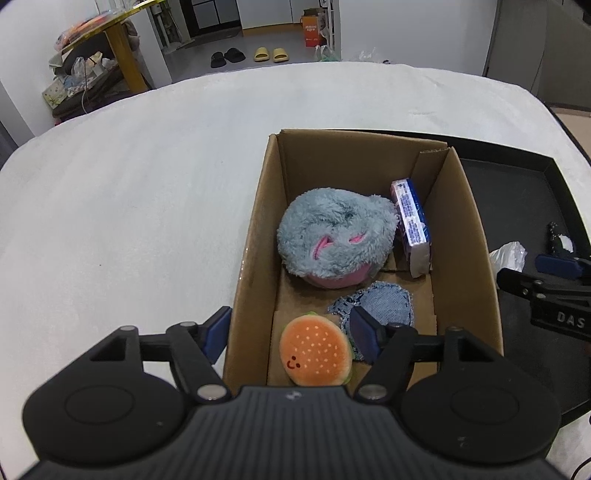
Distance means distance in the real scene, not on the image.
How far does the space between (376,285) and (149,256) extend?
245mm

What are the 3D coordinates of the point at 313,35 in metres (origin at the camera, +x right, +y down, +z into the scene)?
(0.161, -1.509, 1.571)

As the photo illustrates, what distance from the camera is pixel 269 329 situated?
0.698 feet

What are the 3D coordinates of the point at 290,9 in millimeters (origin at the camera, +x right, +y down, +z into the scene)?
(-10, -2075, 1783)

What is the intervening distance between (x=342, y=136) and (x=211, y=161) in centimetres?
22.3

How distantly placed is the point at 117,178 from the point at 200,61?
6.614 feet

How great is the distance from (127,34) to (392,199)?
5.172 feet

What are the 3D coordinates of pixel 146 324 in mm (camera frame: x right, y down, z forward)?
(-147, 82, 242)

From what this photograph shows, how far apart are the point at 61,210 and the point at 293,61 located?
164.9 cm

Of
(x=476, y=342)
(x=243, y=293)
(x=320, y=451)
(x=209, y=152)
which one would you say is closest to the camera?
(x=320, y=451)

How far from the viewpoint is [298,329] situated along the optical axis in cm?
18.8

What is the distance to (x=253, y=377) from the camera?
160 millimetres

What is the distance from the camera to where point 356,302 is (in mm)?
212

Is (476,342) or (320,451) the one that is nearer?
(320,451)

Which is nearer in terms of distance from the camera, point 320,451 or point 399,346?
point 320,451

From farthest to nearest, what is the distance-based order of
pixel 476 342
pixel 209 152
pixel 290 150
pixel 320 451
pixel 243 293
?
pixel 209 152
pixel 290 150
pixel 243 293
pixel 476 342
pixel 320 451

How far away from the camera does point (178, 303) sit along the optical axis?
9.92 inches

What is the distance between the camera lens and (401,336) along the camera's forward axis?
9.0 cm

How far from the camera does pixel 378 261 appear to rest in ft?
0.657

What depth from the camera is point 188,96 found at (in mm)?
513

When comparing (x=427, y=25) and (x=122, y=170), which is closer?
(x=122, y=170)

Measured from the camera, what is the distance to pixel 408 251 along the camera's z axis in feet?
0.659

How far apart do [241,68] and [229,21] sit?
4.750ft
